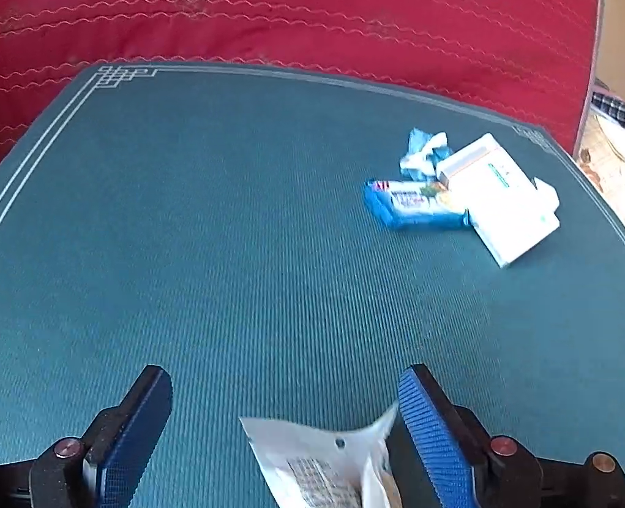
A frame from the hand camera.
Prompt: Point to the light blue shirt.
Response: Light blue shirt not visible.

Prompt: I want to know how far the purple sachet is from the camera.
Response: Not found.

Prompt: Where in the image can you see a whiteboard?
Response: Not found.

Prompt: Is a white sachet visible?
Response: Yes.

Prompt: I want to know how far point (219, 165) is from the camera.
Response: About 304 millimetres.

